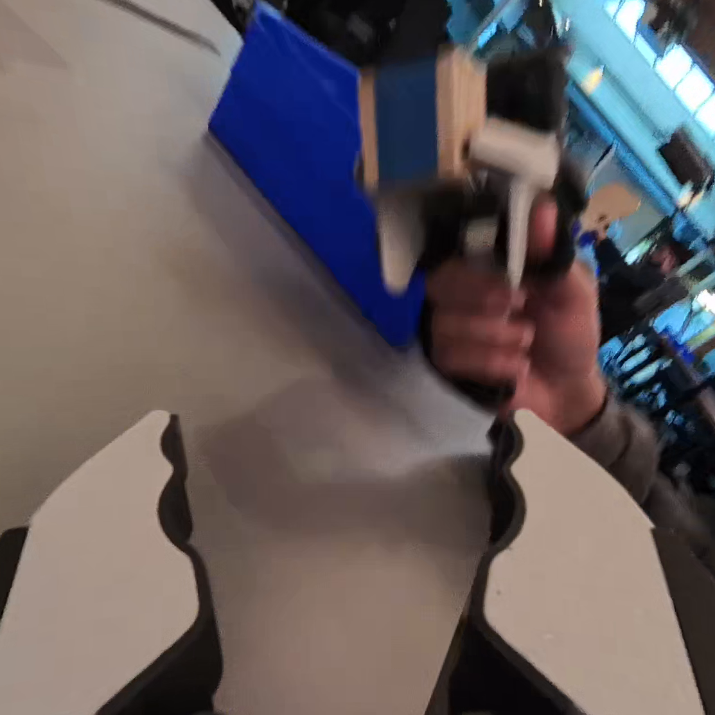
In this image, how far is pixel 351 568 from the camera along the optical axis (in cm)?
24.9

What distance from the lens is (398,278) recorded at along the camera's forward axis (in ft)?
0.919

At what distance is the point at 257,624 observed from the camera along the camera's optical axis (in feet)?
0.630

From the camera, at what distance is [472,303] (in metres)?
0.290

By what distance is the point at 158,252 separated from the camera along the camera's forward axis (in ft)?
1.059

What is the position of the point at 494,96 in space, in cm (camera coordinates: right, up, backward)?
(8.0, 14.7, -33.7)

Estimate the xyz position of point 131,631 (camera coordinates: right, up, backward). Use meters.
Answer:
(-0.031, -0.037, -0.064)

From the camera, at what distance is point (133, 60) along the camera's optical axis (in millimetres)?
488

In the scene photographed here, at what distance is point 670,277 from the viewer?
3.607m

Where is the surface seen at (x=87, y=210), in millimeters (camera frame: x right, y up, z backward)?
(-149, 77, -301)

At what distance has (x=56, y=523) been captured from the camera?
0.273ft

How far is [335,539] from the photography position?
25.6cm
